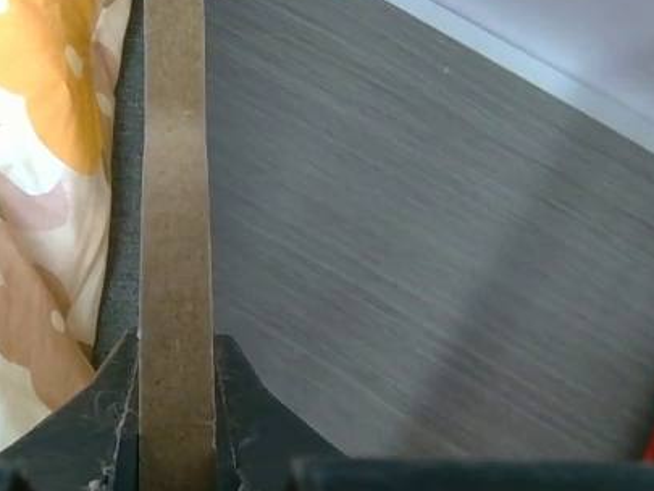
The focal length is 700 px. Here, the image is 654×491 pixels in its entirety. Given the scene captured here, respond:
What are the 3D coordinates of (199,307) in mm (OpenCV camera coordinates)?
(-18, 9, 95)

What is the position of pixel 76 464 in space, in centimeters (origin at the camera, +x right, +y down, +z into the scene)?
(-2.7, 2.4, 7.2)

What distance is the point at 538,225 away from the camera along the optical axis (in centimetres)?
39.7

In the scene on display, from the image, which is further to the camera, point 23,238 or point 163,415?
point 23,238

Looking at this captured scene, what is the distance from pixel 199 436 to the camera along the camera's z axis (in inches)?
3.40

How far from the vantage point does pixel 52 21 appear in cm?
22.3

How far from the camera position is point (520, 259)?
390mm

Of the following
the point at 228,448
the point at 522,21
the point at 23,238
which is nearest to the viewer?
the point at 228,448

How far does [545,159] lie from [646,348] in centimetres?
11.1

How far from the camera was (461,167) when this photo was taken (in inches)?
15.63

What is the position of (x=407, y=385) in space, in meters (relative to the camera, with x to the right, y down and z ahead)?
(0.038, 0.070, 0.358)

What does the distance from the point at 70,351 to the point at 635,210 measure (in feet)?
1.060

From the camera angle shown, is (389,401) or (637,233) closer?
(389,401)

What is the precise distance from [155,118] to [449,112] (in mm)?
320

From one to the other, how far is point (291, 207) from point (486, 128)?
0.120 meters

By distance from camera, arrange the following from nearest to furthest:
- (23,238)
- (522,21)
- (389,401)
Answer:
1. (23,238)
2. (389,401)
3. (522,21)

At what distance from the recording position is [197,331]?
0.093 meters

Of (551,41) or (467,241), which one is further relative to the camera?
(551,41)

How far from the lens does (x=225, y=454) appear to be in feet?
0.270

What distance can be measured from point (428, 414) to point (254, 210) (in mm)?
134

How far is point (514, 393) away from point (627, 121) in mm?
171

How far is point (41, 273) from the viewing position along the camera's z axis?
20.4 centimetres

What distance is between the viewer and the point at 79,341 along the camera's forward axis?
21.0 centimetres
